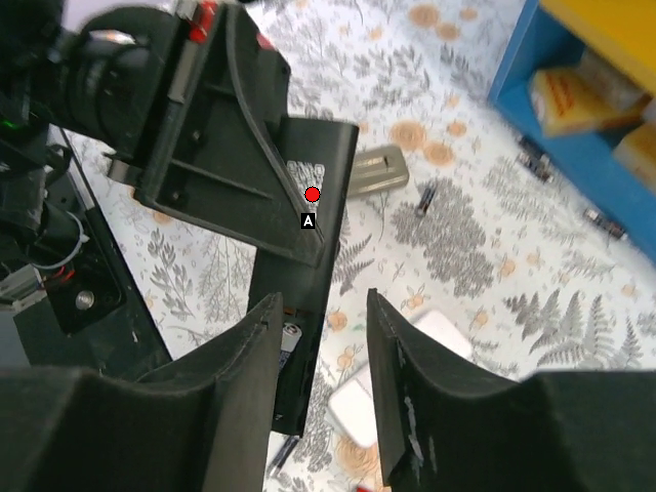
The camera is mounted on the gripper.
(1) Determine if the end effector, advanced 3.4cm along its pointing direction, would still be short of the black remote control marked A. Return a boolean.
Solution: true
